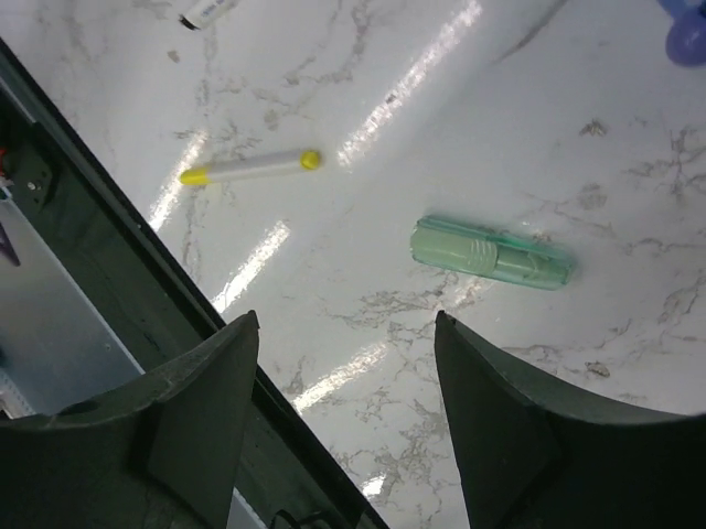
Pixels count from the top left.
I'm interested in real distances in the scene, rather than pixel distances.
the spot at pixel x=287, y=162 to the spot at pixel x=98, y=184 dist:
23.7 cm
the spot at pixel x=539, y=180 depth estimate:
21.7 cm
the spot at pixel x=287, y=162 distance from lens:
27.6 cm
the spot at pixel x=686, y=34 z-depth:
17.0 cm
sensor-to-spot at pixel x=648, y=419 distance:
6.3 cm
